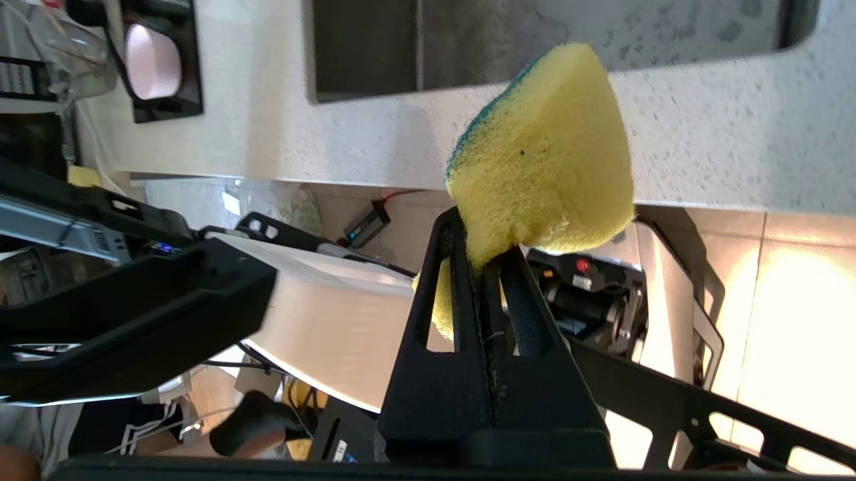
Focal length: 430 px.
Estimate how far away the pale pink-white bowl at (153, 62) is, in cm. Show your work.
True size: about 11.5 cm
Opposite edges: (153, 30), (153, 98)
Size in pixels = 98 - 30 = 68 px
Distance = focal length * true size / size in pixels = 430 * 11.5 / 68 = 72.7 cm
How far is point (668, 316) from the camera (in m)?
0.930
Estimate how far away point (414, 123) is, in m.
0.467
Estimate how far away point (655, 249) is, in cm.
93.2
